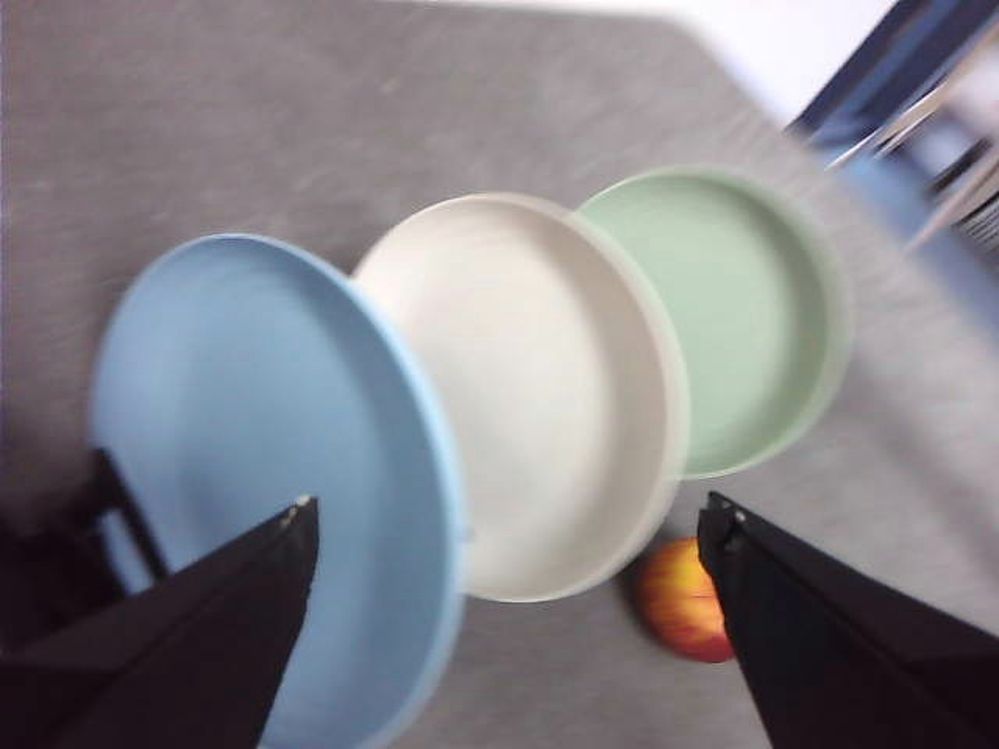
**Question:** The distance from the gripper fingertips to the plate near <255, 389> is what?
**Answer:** 19.6 centimetres

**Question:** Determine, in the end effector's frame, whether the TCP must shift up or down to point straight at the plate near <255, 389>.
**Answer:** down

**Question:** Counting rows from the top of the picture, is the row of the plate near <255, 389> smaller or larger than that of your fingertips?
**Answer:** smaller

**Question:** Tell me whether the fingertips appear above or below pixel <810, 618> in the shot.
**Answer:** above

